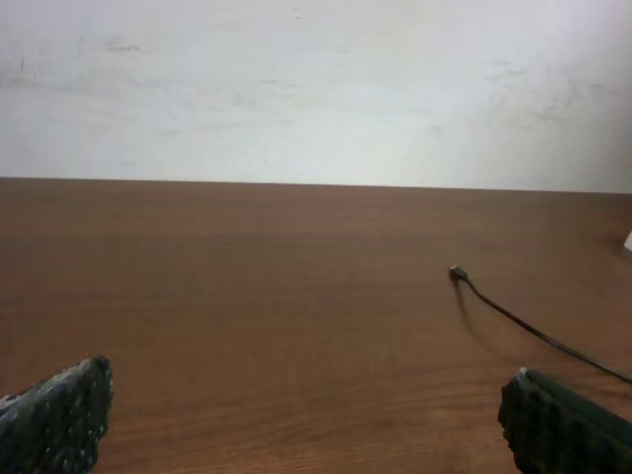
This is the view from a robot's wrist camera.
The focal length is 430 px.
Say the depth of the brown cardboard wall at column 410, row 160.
The camera can't see the brown cardboard wall from here.
Given the spot at pixel column 348, row 398 and the pale wall at column 287, row 79, return the one closer to the camera.
The spot at pixel column 348, row 398.
